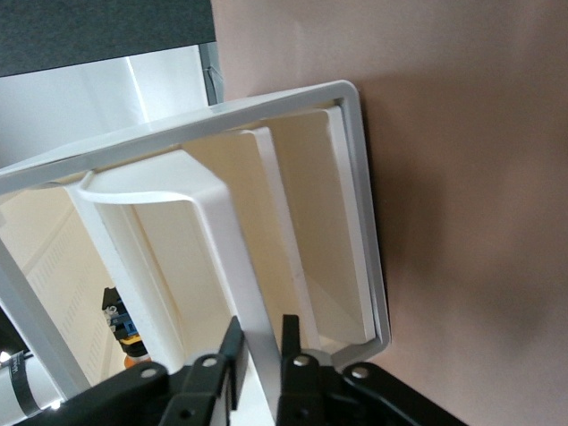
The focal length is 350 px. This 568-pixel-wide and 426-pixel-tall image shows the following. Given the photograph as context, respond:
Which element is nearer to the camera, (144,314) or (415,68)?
(415,68)

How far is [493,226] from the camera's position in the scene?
0.21 meters

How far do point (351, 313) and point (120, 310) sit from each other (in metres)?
0.23

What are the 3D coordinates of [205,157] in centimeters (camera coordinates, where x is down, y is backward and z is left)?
(-4.3, -26.7, 6.0)

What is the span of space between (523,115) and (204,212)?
164 millimetres

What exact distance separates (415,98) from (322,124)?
0.08m

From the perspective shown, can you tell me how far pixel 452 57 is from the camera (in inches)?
7.93

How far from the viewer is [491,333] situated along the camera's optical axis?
0.24 meters

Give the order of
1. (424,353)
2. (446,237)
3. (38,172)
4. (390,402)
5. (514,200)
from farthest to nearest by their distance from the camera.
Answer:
(424,353) > (446,237) > (38,172) > (514,200) > (390,402)

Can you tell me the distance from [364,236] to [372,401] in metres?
0.23

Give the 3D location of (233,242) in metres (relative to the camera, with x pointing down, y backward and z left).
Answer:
(0.012, -0.138, 0.020)

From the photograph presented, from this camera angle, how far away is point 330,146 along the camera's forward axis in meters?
0.31

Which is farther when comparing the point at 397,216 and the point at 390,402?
the point at 397,216

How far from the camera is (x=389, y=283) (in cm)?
34.3

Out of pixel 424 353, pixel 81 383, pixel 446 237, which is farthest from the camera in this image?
pixel 424 353

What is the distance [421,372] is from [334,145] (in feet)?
0.78

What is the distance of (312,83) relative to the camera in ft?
1.19

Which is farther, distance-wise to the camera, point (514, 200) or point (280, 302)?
point (280, 302)

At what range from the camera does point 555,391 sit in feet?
0.67

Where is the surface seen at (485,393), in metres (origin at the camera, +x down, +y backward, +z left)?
(0.137, -0.259, -0.153)

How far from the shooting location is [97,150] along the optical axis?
8.78 inches

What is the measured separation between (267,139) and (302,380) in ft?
0.62

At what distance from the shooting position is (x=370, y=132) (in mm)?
297
